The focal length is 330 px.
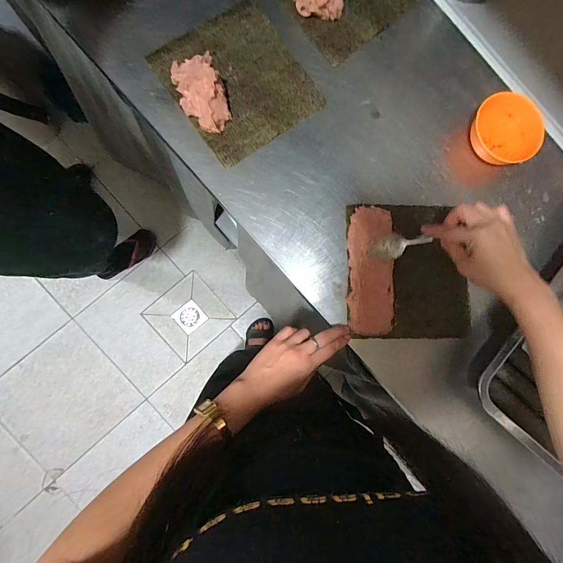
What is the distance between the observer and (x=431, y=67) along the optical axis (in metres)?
0.516

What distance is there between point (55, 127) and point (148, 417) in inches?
43.32

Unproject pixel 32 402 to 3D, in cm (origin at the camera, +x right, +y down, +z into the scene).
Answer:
(-84.6, 41.6, 117.9)

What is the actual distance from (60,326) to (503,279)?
4.386 feet

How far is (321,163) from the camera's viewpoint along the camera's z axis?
0.489 m

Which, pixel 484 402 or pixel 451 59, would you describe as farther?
pixel 451 59

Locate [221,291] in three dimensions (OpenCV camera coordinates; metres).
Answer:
(-0.227, 0.038, 1.273)

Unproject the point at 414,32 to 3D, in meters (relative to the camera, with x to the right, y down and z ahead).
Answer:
(0.213, -0.397, 0.517)

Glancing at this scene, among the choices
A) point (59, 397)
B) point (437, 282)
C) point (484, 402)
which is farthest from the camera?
point (59, 397)

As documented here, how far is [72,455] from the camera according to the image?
3.841 ft

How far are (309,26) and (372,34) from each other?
0.100 metres

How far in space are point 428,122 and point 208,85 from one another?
1.095 feet

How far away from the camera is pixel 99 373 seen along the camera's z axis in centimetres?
120.9

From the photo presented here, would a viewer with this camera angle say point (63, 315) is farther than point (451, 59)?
Yes

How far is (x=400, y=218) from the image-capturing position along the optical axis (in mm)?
495

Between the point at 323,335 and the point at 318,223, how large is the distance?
16.4 cm

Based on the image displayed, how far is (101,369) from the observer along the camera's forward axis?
47.67 inches

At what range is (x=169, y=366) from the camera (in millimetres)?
1226

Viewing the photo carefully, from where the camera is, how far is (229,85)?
0.493m

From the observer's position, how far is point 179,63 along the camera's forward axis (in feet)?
1.603

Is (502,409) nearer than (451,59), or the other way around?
(502,409)

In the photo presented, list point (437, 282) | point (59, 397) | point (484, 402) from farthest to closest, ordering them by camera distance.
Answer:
point (59, 397) → point (437, 282) → point (484, 402)

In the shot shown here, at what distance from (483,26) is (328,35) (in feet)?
0.877
